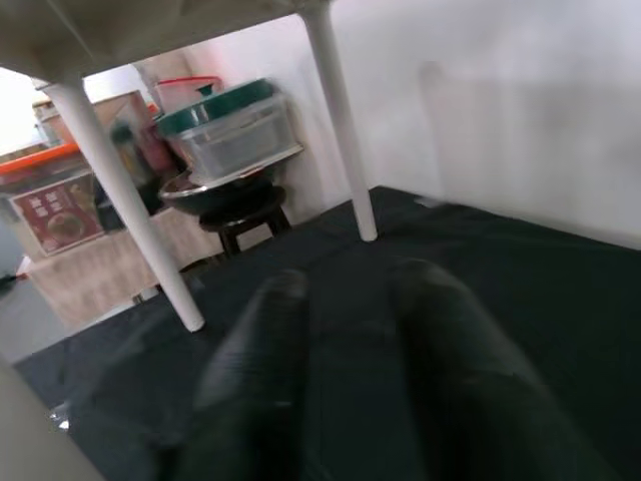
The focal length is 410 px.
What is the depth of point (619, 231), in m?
0.532
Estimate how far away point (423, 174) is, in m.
0.805
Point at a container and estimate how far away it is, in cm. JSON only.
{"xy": [47, 207], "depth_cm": 117.3}
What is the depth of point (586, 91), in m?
0.483
